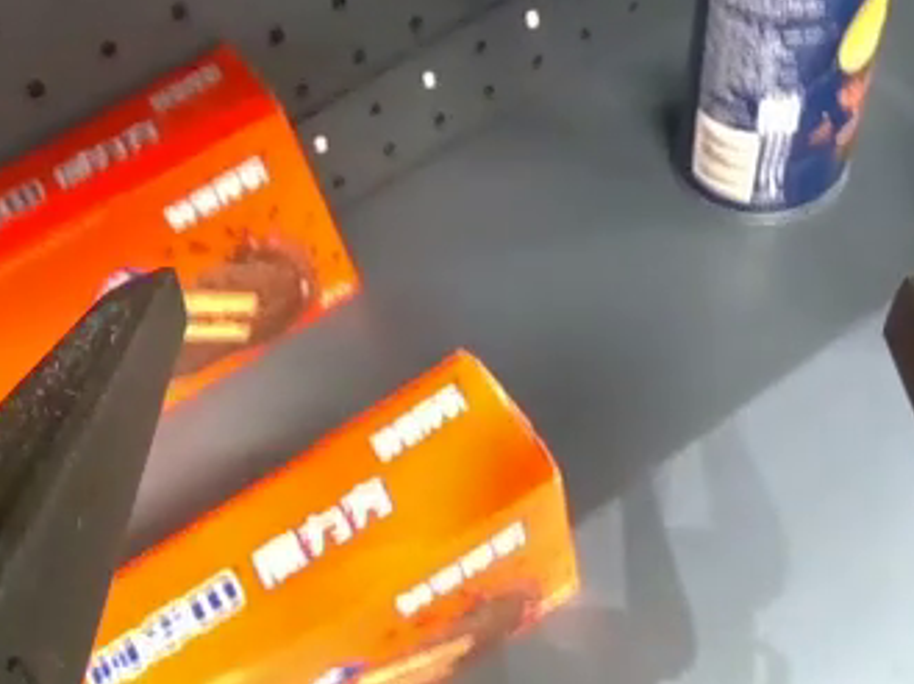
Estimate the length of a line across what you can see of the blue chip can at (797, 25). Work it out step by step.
Physical size: about 5.6 cm
Edge pixels: (701, 11), (880, 37)
Size in pixels = sqrt((880 - 701)^2 + (37 - 11)^2) = 181 px
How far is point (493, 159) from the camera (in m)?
0.39
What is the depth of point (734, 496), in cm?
30.2
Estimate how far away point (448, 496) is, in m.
0.20
